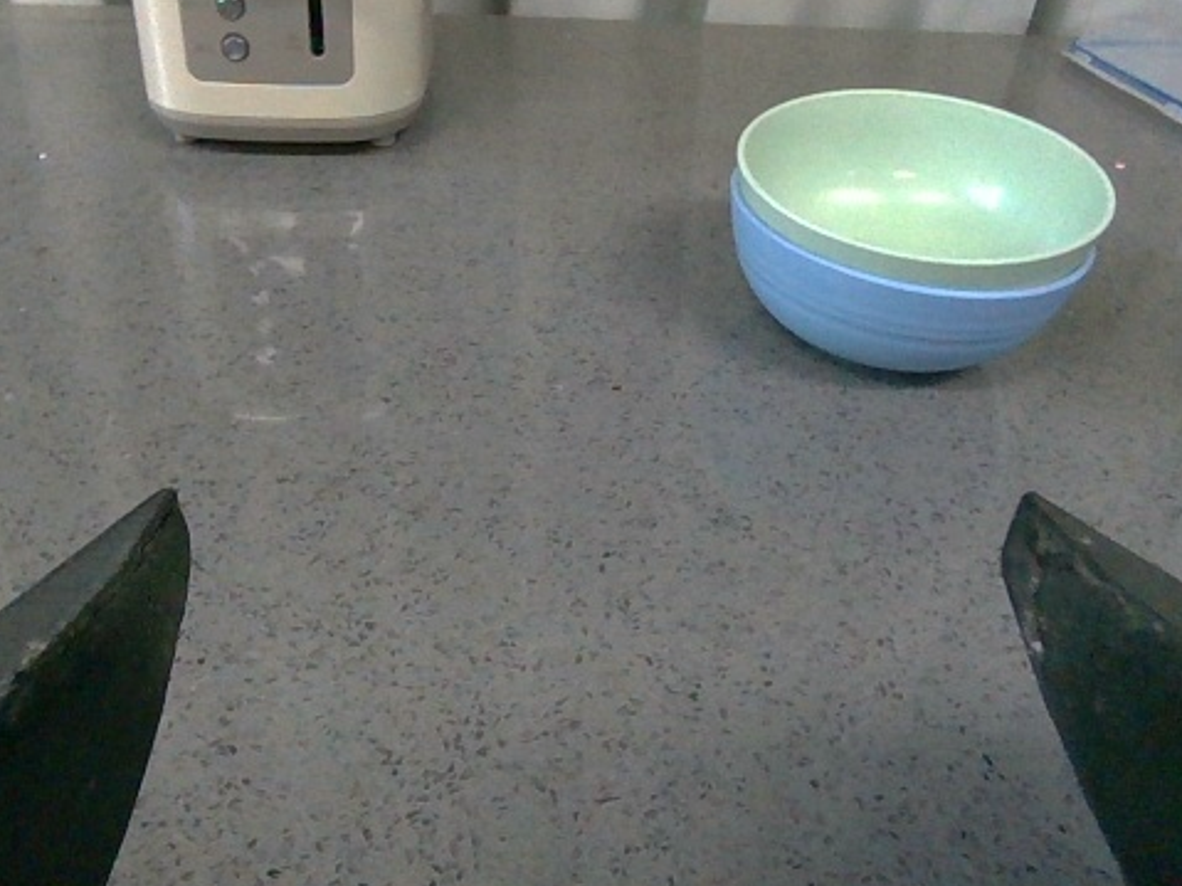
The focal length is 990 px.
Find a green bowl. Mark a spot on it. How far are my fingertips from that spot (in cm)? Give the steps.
Where the fingertips would meet: at (579, 528), depth ≈ 10.2 cm
Green bowl: at (924, 188), depth ≈ 42.2 cm
Forward = object depth - fingertip depth = 42.2 - 10.2 = 32.0 cm
Right of the fingertips ≈ 17.7 cm
Down from the fingertips ≈ -7.8 cm
Total distance = √(forward² + right² + down²) = √(32.0² + 17.7² + (-7.8)²) = 37.4 cm
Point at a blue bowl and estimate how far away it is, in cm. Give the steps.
Position in the image: (869, 319)
Opposite edges: (740, 254), (1048, 323)
Span in pixels = √((1048 - 740)² + (323 - 254)²) = 316 px
True span ≈ 10.8 cm
Depth = focal length · true span / span in pixels = 990 · 10.8 / 316 = 33.8 cm
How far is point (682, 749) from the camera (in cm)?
23.8
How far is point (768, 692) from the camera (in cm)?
25.3
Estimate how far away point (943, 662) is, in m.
0.26
